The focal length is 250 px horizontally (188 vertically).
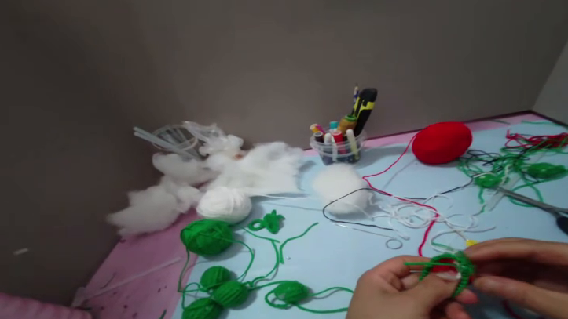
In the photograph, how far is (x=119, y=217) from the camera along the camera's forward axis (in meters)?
0.390

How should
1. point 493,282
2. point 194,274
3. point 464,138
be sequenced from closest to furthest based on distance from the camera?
point 493,282
point 194,274
point 464,138

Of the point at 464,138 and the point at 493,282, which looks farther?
the point at 464,138

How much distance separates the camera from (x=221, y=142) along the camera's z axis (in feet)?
1.640

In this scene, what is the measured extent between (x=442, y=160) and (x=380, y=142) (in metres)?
0.148

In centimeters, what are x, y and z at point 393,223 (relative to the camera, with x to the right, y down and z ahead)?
(14.2, 10.9, 29.5)

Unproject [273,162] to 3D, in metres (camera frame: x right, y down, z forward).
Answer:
(-0.020, 0.011, 0.474)

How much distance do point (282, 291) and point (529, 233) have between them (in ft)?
0.925

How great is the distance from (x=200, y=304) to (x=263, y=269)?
8.3cm

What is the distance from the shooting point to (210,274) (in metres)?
0.260

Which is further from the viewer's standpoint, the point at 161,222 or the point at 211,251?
the point at 161,222

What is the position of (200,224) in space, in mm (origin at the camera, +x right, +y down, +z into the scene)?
(-110, 114, 315)

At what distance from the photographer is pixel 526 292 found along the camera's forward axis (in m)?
0.125

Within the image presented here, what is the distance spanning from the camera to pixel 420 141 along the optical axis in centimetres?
41.0

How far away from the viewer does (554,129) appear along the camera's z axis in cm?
41.8

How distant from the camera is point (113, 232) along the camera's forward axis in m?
0.394

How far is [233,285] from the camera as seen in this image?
239mm

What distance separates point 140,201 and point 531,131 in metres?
0.668

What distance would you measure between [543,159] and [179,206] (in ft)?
1.886

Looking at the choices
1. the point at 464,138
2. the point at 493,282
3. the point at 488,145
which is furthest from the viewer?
the point at 488,145

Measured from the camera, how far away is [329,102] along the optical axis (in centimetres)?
108.3

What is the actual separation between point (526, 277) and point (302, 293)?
0.193 metres
